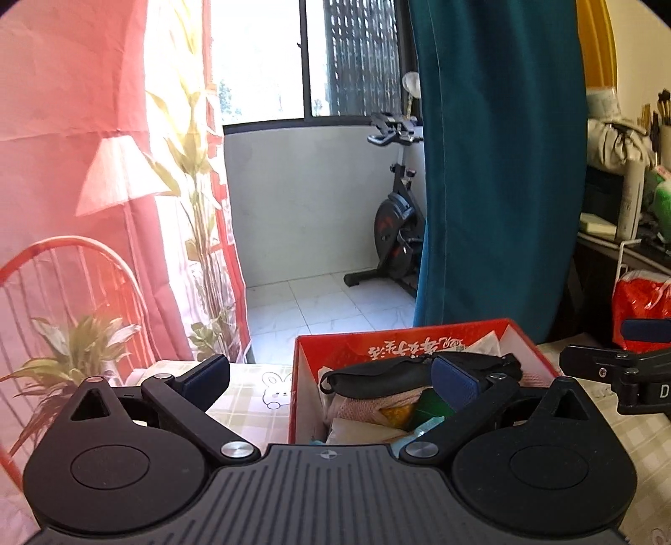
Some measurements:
How far from the camera would you say the red cardboard box at (403,345) is, in cm? Use a full sentence.
The camera sees the red cardboard box at (403,345) at a depth of 39.7 centimeters.
Is the spot at (344,73) less than 93 centimeters away from where the picture was taken? Return a boolean.
false
Depth of the exercise bike at (399,235) from the viewer, in cm? Use a full sentence.
The z-distance from the camera to the exercise bike at (399,235) is 132.5 centimeters.
Say which is more distant from the camera: the checked bunny-print tablecloth at (269,413) or the spot at (454,298). Use a full sentence.
Of the checked bunny-print tablecloth at (269,413) and the spot at (454,298), the more remote from the camera is the spot at (454,298).
